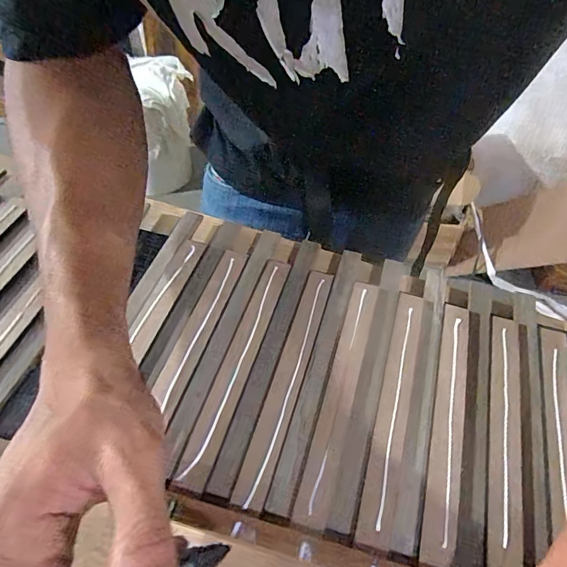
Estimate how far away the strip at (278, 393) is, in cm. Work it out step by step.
Edge pixels: (326, 275), (244, 510)
Actual size: about 17.1 cm
Size in the image = sqrt((326 - 244)^2 + (510 - 275)^2) = 249 px
Focal length: about 420 px
Distance from the camera = focal length * actual size / size in the image = 420 * 17.1 / 249 = 28.8 cm
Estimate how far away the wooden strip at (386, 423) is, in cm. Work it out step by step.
Edge pixels: (409, 295), (372, 549)
Actual size: about 17.0 cm
Size in the image = sqrt((409 - 372)^2 + (549 - 295)^2) = 257 px
Distance from the camera = focal length * actual size / size in the image = 420 * 17.0 / 257 = 27.8 cm
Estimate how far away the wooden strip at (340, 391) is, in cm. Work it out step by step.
Edge pixels: (362, 283), (307, 529)
Actual size: about 17.1 cm
Size in the image = sqrt((362 - 307)^2 + (529 - 283)^2) = 252 px
Distance from the camera = focal length * actual size / size in the image = 420 * 17.1 / 252 = 28.5 cm
